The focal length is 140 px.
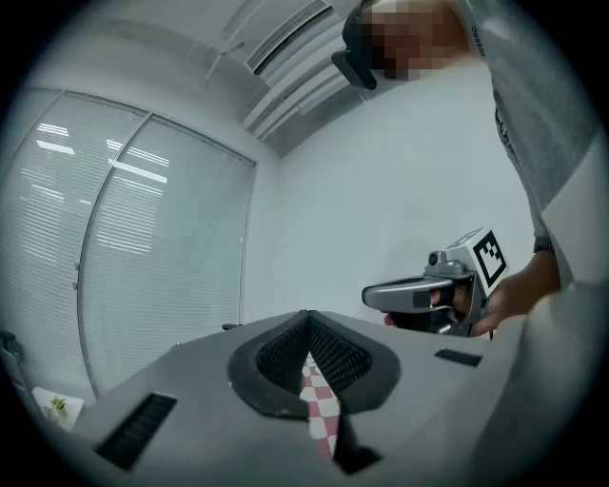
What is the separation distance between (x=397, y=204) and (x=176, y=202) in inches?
51.88

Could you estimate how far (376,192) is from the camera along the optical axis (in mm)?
742

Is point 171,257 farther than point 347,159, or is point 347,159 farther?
point 347,159

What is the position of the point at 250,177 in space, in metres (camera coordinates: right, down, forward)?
(-0.503, -0.596, 1.215)

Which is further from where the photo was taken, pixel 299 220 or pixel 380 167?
pixel 299 220

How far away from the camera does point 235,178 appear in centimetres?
109.7

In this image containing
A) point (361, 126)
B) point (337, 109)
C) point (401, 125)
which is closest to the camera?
point (401, 125)

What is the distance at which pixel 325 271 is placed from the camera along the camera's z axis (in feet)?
2.83

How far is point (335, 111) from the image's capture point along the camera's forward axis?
43.38 inches

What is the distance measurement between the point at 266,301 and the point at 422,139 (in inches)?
60.68

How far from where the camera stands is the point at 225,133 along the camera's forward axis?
1.03 metres

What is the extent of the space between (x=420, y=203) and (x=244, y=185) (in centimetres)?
127.1

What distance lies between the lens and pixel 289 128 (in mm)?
1558

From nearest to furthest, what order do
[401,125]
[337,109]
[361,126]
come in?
[401,125] < [361,126] < [337,109]

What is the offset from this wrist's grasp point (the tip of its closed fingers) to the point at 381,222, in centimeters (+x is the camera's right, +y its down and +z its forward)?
(39.0, -15.6, 58.7)

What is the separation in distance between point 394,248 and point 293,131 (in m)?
1.72

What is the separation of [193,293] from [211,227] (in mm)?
455

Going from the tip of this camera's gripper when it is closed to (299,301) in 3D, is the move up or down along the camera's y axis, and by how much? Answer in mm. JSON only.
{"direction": "down", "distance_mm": 359}

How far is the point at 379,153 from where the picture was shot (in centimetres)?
76.2

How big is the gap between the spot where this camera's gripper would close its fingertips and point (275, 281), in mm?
1101

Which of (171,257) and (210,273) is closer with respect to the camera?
(171,257)

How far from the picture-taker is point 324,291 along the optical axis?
84.0 centimetres

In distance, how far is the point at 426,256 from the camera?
518 mm

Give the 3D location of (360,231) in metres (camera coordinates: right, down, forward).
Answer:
(0.306, -0.056, 0.768)

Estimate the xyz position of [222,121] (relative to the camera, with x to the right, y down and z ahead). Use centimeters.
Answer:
(-77.9, -113.4, 99.7)

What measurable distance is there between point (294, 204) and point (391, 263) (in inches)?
33.40

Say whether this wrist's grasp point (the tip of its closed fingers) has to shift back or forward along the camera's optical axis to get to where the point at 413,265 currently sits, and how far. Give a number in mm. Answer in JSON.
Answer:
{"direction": "forward", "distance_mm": 442}
